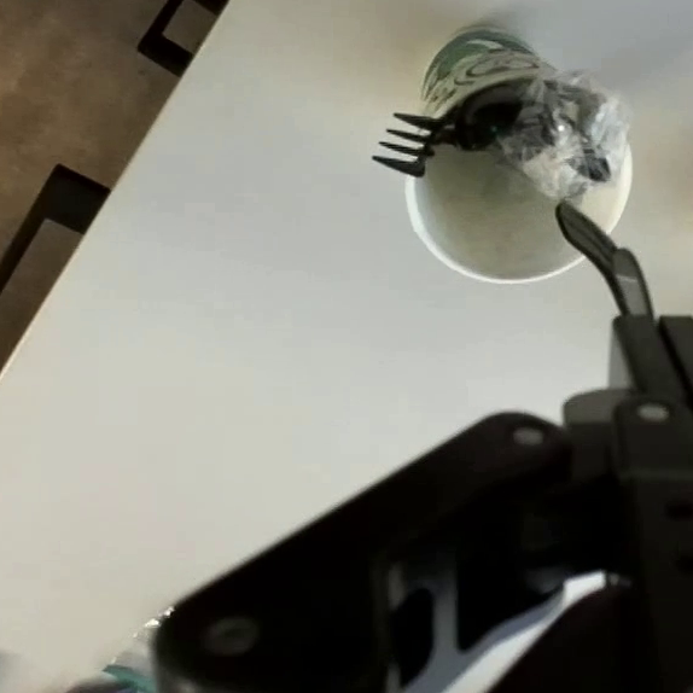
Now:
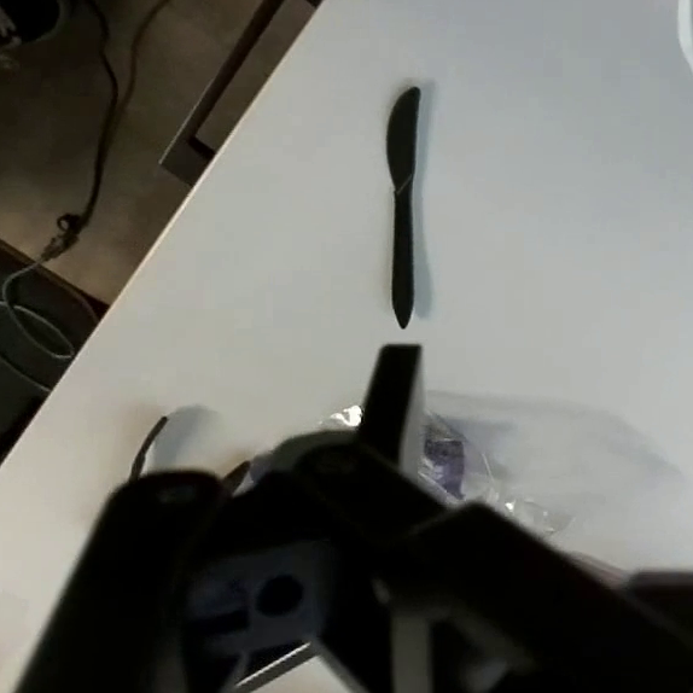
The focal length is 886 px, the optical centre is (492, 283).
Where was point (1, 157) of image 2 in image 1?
out of view
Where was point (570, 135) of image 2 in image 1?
[338, 308]
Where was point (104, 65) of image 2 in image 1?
out of view
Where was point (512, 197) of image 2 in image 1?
[296, 371]
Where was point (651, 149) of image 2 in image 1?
[410, 307]
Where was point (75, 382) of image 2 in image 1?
out of view
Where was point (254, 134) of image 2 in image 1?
[32, 360]
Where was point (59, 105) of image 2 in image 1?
out of view
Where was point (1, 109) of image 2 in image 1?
out of view
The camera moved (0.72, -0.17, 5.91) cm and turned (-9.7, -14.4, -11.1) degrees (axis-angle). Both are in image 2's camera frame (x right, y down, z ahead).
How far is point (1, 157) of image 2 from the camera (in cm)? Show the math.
Match in image 1: out of view, so can't triangulate
Depth ≈ 177.7 cm
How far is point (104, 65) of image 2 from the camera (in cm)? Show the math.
Match in image 1: out of view, so can't triangulate
Depth ≈ 157.8 cm
